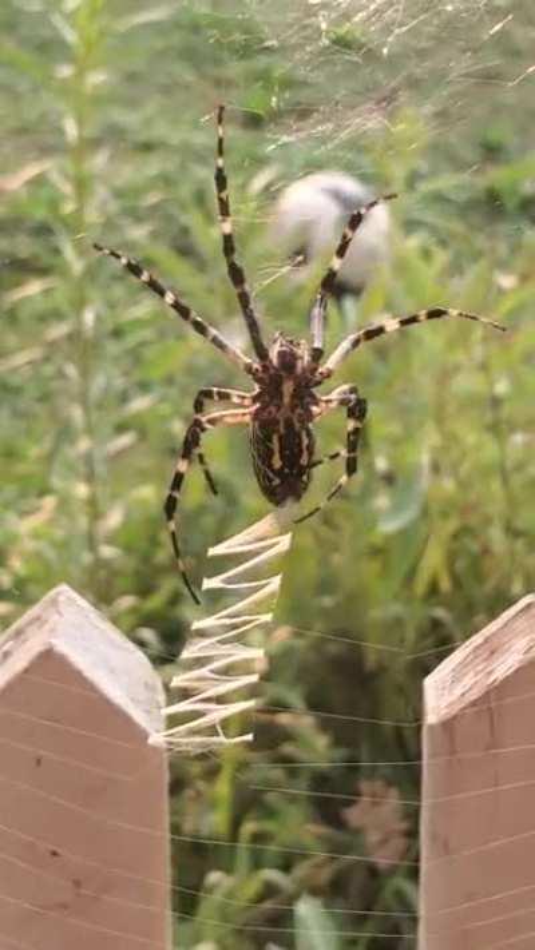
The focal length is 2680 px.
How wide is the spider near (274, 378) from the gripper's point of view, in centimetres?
6 cm.
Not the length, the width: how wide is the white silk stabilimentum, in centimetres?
1 cm.
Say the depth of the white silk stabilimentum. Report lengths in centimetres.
40 cm.
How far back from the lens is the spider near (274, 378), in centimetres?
36 cm.
